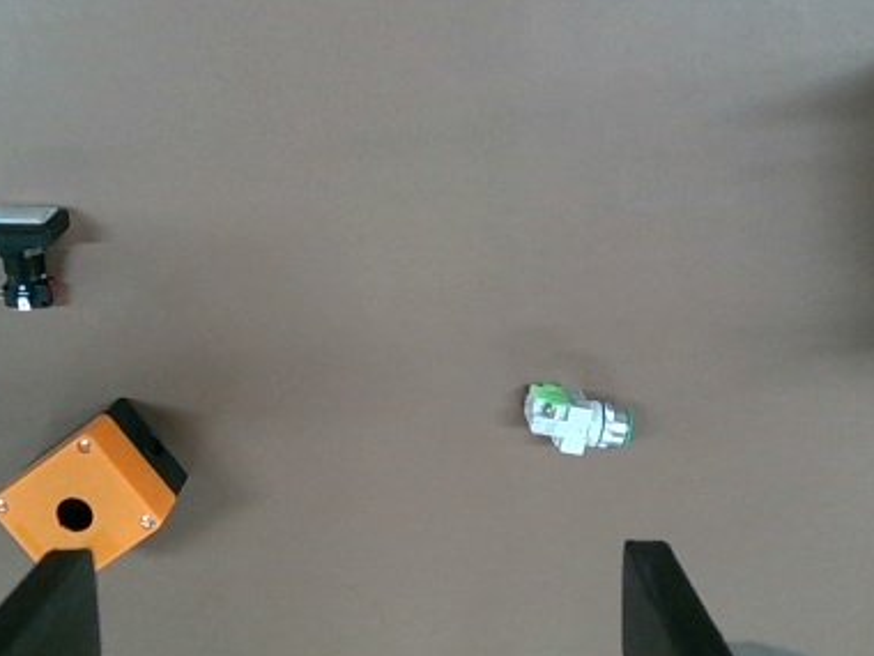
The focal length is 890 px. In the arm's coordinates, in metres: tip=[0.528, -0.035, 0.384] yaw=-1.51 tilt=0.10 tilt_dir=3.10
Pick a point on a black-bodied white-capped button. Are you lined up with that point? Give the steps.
Black-bodied white-capped button: at (19, 247)
Going straight down, the gripper lands at: (411, 211)
Gap right in the picture ≈ -0.231 m
Gap up in the picture ≈ -0.013 m
Picture right, in the arm's axes = (cos(yaw), sin(yaw)) = (cos(-1.51), sin(-1.51)) = (0.061, -0.998)
Picture up, in the arm's axes = (-sin(yaw), cos(yaw)) = (0.998, 0.061)
Move = gap right × picture right + gap up × picture up = -0.231 × (0.061, -0.998) + (-0.013) × (0.998, 0.061) = (-0.027, 0.230) m
New position = tip + move = (0.528, -0.035) + (-0.027, 0.230) = (0.501, 0.195) m
Length of the move = √((-0.027)² + 0.230²) = 0.232 m
Lined up (within 0.02 m)? 0.232 ≥ 0.02, so no
